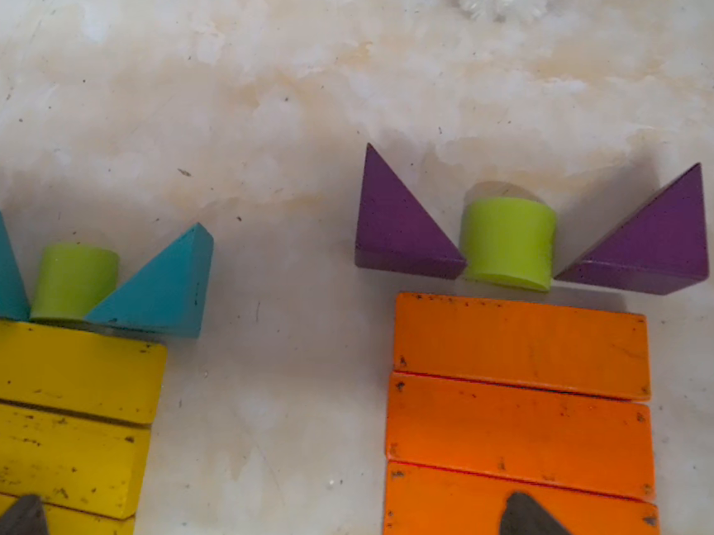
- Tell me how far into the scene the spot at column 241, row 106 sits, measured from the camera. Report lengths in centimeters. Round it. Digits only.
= 26
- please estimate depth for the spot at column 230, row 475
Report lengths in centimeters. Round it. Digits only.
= 22
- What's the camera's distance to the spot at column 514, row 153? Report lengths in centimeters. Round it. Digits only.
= 26
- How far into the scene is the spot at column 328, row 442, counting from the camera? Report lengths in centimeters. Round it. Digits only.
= 23
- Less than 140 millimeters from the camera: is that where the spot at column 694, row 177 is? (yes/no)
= No
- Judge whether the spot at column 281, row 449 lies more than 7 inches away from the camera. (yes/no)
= Yes
